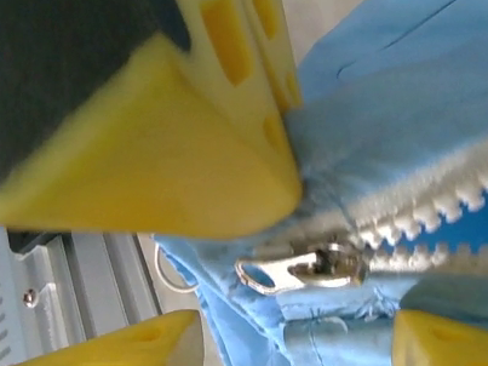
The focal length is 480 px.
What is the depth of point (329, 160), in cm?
7.9
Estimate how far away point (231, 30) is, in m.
0.062
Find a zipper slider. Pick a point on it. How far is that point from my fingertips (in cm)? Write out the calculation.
Where the fingertips would meet: at (297, 334), depth ≈ 9.3 cm
Zipper slider: at (333, 264), depth ≈ 8.4 cm
Forward = object depth − fingertip depth = 8.4 − 9.3 = -0.9 cm
Right of the fingertips ≈ 0.6 cm
Down from the fingertips ≈ -1.6 cm
Straight-line distance = √(forward² + right² + down²) = √((-0.9)² + 0.6² + (-1.6)²) = 1.9 cm
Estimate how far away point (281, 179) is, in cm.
6.9
